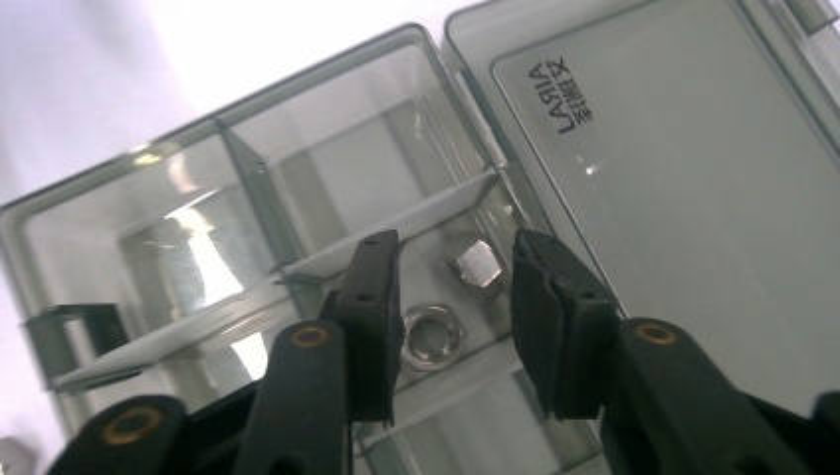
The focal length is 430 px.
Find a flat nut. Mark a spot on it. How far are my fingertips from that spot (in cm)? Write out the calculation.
Where the fingertips would meet: at (453, 262), depth ≈ 11.2 cm
Flat nut: at (432, 335), depth ≈ 14.8 cm
Forward = object depth − fingertip depth = 14.8 − 11.2 = 3.6 cm
Right of the fingertips ≈ -0.4 cm
Down from the fingertips ≈ 2.7 cm
Distance = √(forward² + right² + down²) = √(3.6² + (-0.4)² + 2.7²) = 4.5 cm
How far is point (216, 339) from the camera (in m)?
0.151
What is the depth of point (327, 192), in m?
0.159
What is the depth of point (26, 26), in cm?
16.8
